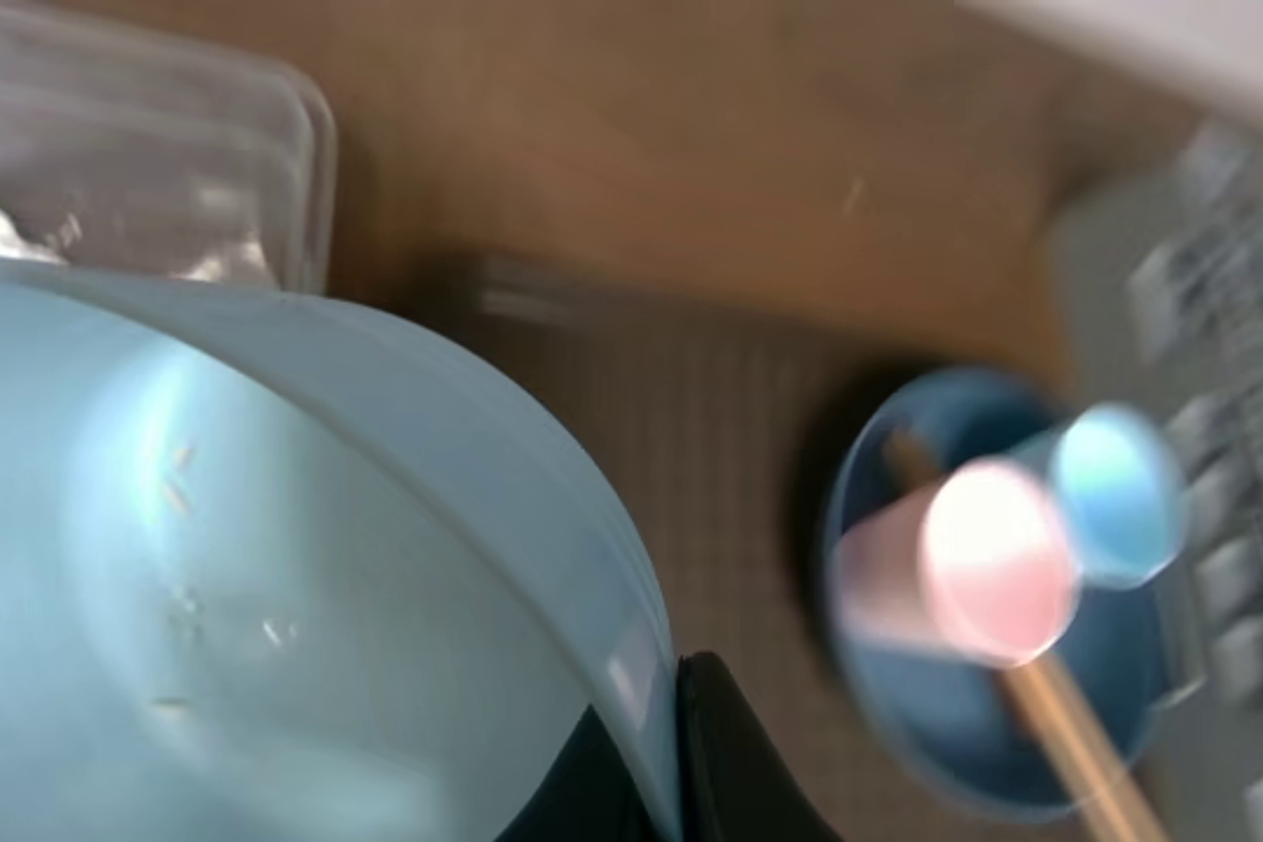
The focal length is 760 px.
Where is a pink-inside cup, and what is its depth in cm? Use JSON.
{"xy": [953, 569], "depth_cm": 29.3}
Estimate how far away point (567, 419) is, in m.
0.343
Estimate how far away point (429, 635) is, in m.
0.117
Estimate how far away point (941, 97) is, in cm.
51.9
